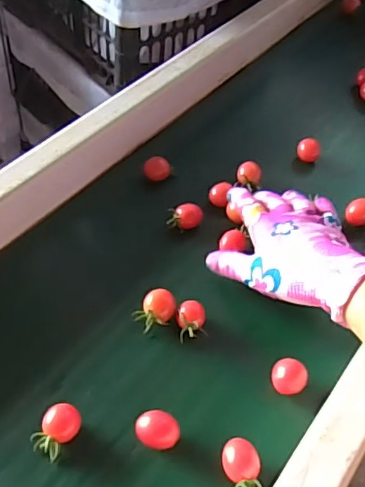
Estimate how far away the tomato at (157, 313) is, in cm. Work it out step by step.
Edge pixels: (134, 319), (173, 295)
Real span ≈ 3.8 cm
Span in the image = √((173 - 134)² + (319 - 295)²) = 46 px
Focal length ≈ 530 px
Depth = focal length · real span / span in the image = 530 · 3.8 / 46 = 43.8 cm
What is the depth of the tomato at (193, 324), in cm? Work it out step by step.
Edge pixels: (191, 299), (191, 338)
Real span ≈ 3.3 cm
Span in the image = 338 - 299 = 39 px
Depth = focal length · real span / span in the image = 530 · 3.3 / 39 = 44.8 cm
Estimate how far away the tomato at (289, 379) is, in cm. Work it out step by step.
Edge pixels: (289, 357), (289, 396)
Real span ≈ 3.0 cm
Span in the image = 396 - 357 = 39 px
Depth = focal length · real span / span in the image = 530 · 3.0 / 39 = 40.8 cm
